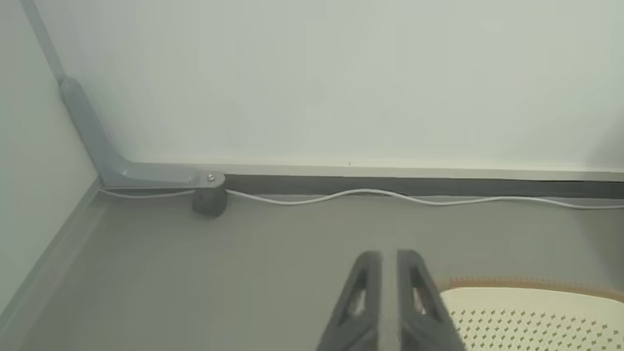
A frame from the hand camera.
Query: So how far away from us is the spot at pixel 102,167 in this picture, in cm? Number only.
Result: 77.2
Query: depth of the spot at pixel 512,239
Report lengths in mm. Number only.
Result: 677
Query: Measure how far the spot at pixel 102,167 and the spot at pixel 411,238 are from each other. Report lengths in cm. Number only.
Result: 54.2
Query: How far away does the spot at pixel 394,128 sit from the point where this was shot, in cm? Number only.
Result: 72.6
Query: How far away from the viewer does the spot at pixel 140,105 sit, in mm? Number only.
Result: 759
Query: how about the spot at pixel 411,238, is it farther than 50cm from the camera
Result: Yes
